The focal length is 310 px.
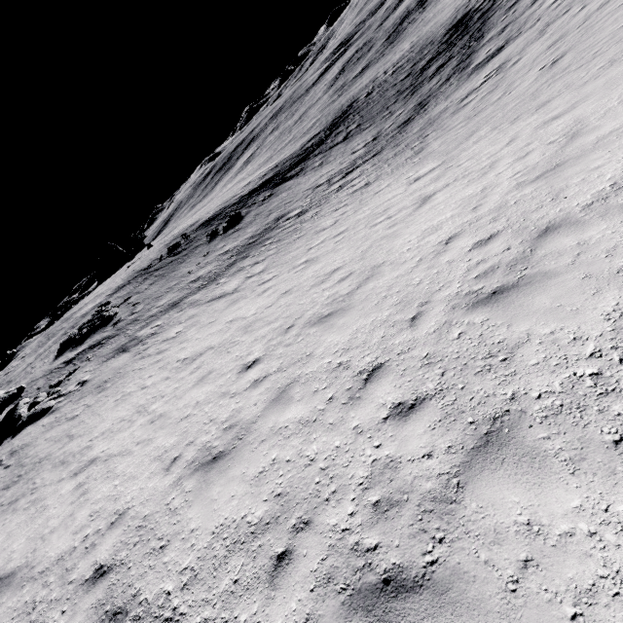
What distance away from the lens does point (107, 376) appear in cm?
1552

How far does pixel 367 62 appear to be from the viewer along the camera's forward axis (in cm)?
4875

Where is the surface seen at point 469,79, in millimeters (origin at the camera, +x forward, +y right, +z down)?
(20375, 10347, -15186)

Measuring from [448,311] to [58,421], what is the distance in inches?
654

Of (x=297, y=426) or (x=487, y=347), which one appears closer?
(x=487, y=347)

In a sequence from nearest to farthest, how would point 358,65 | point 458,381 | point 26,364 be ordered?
1. point 458,381
2. point 26,364
3. point 358,65

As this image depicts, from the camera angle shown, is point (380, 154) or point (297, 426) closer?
point (297, 426)

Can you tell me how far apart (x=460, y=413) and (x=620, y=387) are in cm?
148

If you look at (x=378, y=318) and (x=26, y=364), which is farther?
(x=26, y=364)

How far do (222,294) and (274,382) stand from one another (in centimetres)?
1124

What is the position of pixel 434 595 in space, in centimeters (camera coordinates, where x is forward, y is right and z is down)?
(262, 104, 239)

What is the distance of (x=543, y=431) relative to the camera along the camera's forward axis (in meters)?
3.07

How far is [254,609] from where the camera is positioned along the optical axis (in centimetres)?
339

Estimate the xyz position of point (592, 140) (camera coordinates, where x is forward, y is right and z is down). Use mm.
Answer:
(6922, 6241, -3796)

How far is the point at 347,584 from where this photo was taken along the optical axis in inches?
120

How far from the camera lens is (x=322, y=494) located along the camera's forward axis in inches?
158

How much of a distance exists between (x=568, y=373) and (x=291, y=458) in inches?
149

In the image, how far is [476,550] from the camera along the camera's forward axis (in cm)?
268

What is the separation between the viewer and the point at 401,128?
2316 centimetres

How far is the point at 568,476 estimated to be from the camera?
2.69 meters

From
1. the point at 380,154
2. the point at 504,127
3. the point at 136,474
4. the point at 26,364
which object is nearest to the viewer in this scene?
the point at 136,474

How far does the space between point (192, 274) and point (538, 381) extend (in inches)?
987

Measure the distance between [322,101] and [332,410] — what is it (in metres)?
60.8
